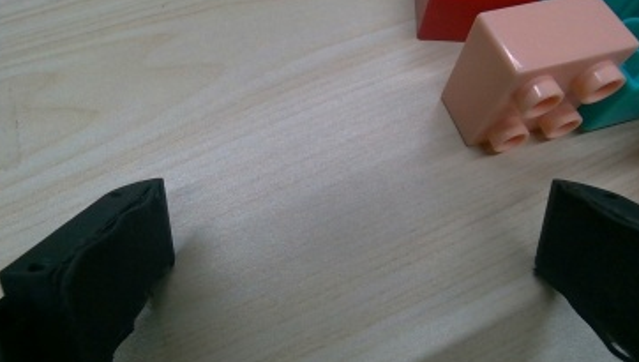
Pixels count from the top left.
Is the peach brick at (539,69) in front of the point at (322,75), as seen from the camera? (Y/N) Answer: Y
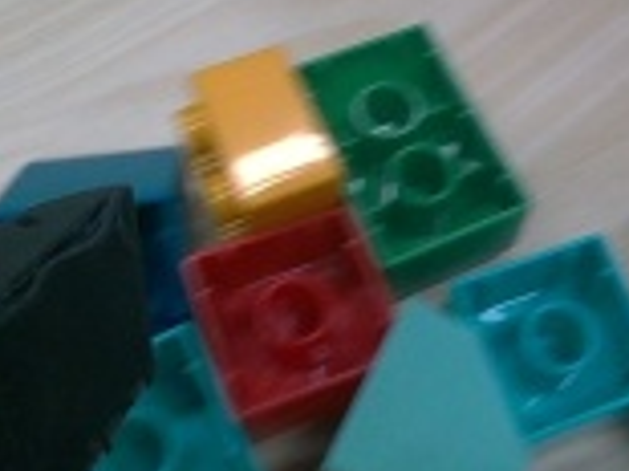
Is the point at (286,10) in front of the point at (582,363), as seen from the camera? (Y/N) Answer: N
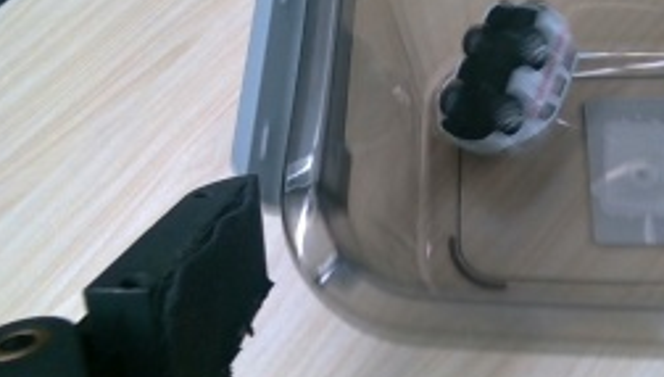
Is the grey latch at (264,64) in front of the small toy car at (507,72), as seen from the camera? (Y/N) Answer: Y
